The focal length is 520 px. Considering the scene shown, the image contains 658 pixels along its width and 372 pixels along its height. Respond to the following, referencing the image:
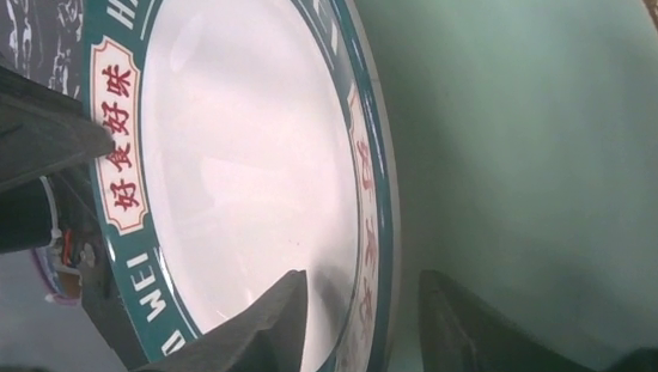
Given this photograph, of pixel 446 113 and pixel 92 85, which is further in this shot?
pixel 92 85

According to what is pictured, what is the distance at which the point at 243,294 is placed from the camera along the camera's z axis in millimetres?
202

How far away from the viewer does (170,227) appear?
23.6cm

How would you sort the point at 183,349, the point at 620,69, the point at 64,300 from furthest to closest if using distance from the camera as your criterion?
the point at 64,300 > the point at 620,69 > the point at 183,349

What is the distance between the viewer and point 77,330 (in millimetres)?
497

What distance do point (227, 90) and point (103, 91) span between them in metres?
0.08

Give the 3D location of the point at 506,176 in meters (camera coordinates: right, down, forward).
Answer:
(0.047, -0.002, 0.134)

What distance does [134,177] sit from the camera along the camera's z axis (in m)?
0.25

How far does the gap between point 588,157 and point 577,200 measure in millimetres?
11

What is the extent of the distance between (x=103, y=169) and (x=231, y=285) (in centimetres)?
9.0

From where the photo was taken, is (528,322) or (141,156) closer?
(528,322)

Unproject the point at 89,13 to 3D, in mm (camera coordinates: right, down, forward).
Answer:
(-97, -70, 222)

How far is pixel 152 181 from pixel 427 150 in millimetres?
140

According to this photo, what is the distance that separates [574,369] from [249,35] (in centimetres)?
13.9

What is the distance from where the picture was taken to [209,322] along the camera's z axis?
8.59 inches

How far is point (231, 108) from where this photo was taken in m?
0.19

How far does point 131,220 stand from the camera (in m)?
0.24

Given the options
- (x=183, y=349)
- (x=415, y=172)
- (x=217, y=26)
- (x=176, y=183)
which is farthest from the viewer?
(x=176, y=183)

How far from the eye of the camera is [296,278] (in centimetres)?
13.2

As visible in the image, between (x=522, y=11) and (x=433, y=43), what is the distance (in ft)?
0.09

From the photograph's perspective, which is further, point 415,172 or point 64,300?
point 64,300

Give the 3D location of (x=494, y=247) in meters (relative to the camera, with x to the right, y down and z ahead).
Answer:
(0.046, 0.017, 0.139)

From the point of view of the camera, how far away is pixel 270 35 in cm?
16.2
